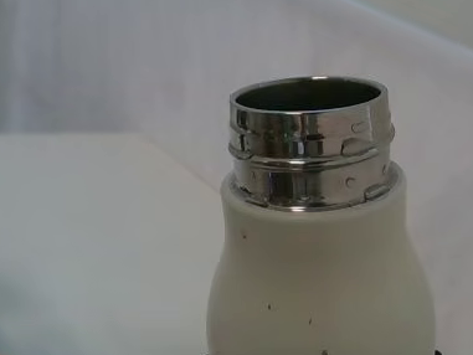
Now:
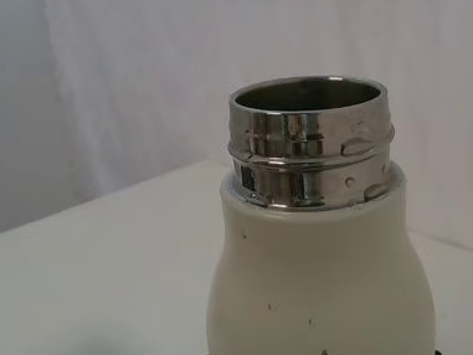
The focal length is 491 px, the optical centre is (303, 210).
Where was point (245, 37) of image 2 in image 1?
[222, 41]
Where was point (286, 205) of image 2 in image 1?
moved
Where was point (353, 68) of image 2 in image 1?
hidden
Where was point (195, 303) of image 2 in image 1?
[103, 270]
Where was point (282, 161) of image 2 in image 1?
moved
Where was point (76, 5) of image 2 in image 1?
out of view
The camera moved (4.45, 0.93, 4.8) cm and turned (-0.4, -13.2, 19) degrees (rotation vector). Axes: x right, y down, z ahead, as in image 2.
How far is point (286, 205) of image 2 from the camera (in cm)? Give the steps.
Same point in image 1: it moved, so can't triangulate
Depth ≈ 11.4 cm
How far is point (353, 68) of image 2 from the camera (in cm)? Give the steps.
Same point in image 1: hidden, so can't triangulate
Depth ≈ 50.9 cm
